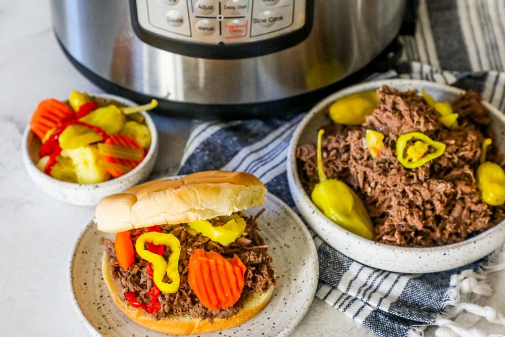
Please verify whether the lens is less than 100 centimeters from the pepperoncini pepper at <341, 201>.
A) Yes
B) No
A

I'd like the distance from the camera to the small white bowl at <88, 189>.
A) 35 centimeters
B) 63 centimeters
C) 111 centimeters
B

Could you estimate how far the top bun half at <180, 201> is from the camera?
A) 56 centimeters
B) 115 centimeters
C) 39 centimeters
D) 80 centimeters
A

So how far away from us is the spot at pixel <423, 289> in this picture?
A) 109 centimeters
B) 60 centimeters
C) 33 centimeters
B

